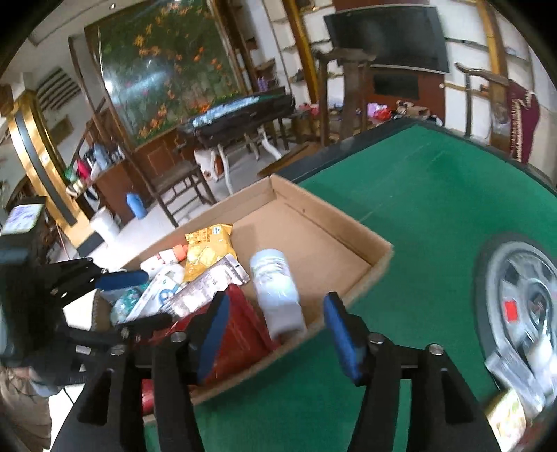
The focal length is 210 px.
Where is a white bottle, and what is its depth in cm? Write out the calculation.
Position in the image: (276, 288)
Opposite edges: (257, 298), (296, 285)
Apparent size = √((296 − 257)² + (298 − 285)²) = 41 px
Physical size ≈ 3.3 cm
Distance from the camera = focal length × physical size ÷ apparent size = 210 × 3.3 ÷ 41 = 16.9 cm
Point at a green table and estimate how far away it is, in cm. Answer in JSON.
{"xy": [434, 216], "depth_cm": 21.5}
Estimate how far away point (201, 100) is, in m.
2.366
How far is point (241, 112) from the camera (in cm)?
135.2
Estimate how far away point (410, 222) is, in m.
0.221
